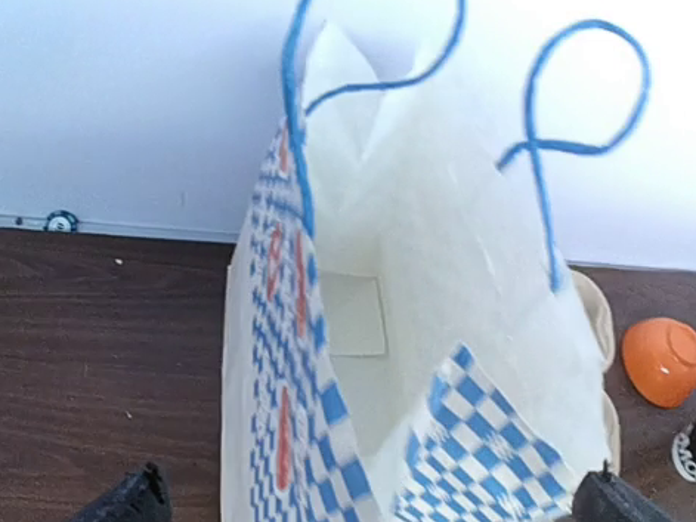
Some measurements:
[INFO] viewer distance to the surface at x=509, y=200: 23.6 centimeters
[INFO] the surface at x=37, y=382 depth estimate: 37.3 centimeters
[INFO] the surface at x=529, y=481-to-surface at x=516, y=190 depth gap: 6.2 centimeters
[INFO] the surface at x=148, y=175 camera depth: 44.8 centimeters
